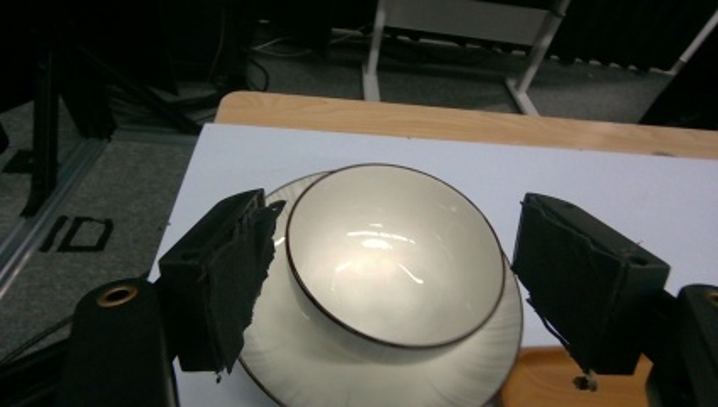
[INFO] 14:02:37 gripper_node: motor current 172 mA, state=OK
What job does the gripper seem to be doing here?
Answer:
It looks like it's either picking the bowl up off the plate or has just placed it there.
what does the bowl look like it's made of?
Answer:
Glazed ceramic, by the look of it
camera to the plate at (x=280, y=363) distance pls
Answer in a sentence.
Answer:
The camera depth at the plate at (x=280, y=363) is 19.7 cm.
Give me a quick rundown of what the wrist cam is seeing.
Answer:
A pale bowl with a dark rim sits on a matching plate, between two black gripper fingers. They're on a white surface over a wood-edged table, with part of an orange-brown wooden item at the bottom right. Behind the table there's a grey floor with light-coloured metal legs and dark equipment.
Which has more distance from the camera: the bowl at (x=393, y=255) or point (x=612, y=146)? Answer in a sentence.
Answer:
Depth comparison of point (x=612, y=146) and the bowl at (x=393, y=255): the farther is point (x=612, y=146).
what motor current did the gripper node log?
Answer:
It logged a motor current of 172 mA.
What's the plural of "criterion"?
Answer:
The plural of "criterion" is "criteria".
